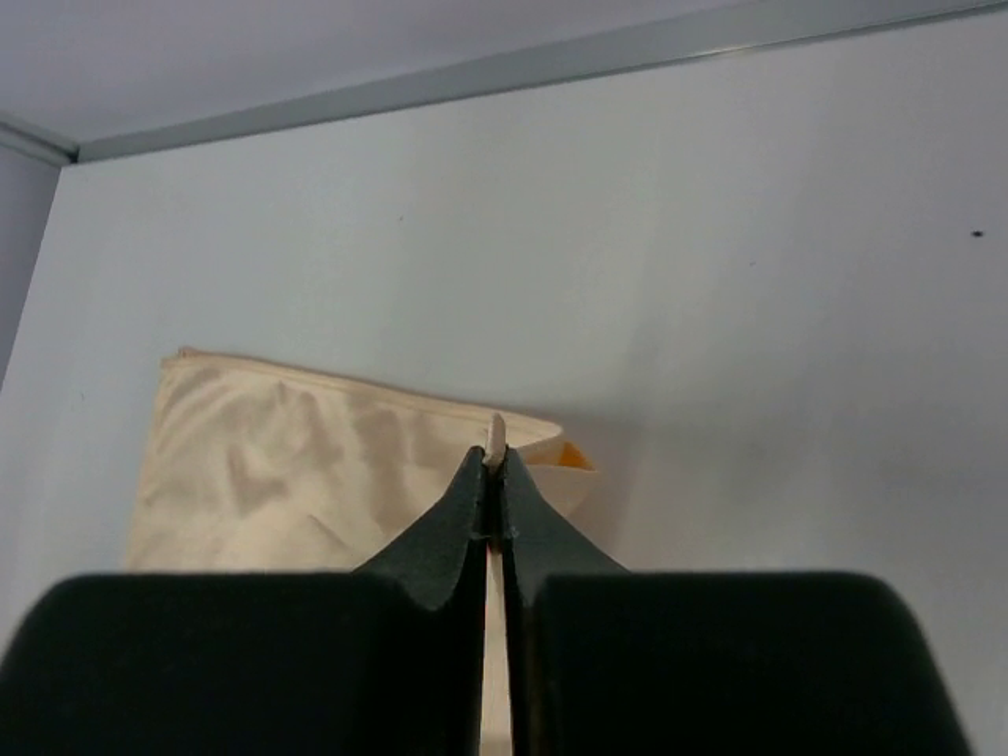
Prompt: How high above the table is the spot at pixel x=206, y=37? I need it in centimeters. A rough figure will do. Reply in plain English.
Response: Its height is 7 cm.

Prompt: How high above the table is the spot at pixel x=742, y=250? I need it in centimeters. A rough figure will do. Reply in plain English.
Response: It's 0 cm up.

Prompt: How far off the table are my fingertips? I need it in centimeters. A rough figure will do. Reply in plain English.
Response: I'd estimate 11 cm.

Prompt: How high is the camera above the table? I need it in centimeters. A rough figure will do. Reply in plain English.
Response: The camera is at 24 cm.

